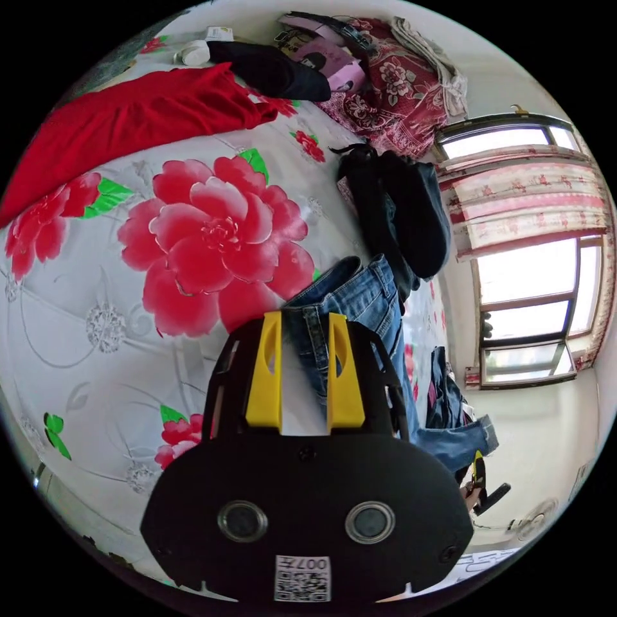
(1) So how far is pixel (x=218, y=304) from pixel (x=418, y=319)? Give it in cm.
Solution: 64.3 cm
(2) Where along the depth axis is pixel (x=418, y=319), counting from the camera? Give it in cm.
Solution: 58.1 cm
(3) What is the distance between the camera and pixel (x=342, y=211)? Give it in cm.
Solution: 26.8 cm
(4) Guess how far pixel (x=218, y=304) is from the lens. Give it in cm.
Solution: 12.7 cm
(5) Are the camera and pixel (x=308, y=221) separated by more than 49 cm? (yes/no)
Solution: No
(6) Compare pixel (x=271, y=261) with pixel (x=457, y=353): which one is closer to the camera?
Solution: Pixel (x=271, y=261)
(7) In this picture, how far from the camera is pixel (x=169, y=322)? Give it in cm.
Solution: 10.1 cm
